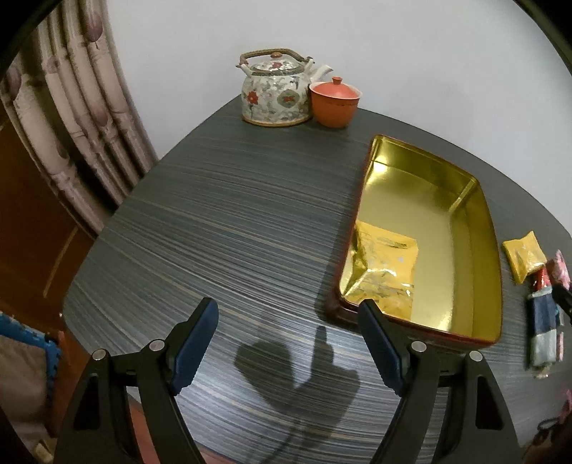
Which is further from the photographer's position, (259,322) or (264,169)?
(264,169)

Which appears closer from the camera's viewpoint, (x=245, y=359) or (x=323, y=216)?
(x=245, y=359)

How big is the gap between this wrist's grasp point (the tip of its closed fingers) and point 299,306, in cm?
6.3

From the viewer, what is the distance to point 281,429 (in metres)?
0.129

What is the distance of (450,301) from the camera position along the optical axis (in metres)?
0.180

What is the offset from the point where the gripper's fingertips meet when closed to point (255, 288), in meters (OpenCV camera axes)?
(-0.027, 0.009, 0.066)

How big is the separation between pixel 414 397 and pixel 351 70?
499mm

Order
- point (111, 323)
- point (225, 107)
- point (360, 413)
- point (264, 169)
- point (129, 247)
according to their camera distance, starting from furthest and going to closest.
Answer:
point (225, 107), point (264, 169), point (129, 247), point (111, 323), point (360, 413)

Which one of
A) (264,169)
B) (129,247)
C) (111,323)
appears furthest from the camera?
(264,169)

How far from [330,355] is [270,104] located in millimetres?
351

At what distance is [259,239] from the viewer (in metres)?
0.225

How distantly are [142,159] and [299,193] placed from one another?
2.643 feet

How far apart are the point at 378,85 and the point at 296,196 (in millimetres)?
330

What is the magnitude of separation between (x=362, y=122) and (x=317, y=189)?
0.222 m

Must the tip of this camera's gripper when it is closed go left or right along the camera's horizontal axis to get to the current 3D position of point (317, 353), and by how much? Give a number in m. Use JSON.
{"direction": "right", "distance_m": 0.027}

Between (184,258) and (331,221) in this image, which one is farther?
(331,221)

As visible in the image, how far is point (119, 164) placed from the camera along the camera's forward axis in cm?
64.1

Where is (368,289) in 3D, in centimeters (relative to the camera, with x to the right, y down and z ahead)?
(7.2, 4.2, 17.8)

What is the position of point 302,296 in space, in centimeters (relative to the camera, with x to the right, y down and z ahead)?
(1.6, 5.0, 19.3)

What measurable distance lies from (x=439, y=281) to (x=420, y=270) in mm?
28

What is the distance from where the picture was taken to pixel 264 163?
29.0 cm

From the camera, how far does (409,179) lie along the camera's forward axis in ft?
0.895

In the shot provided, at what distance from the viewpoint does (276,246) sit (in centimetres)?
22.1

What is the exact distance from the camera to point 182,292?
194 millimetres

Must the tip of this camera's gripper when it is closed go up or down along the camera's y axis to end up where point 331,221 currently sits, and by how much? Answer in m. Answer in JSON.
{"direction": "up", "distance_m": 0.055}

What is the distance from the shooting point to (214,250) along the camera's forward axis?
0.219 meters

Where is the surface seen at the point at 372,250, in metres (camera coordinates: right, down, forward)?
(0.080, 0.009, 0.192)
